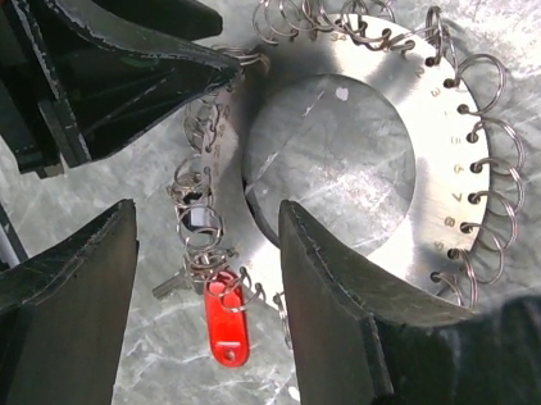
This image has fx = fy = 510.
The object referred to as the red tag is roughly 0.05 meters long.
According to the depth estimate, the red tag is 0.26 meters from the camera.
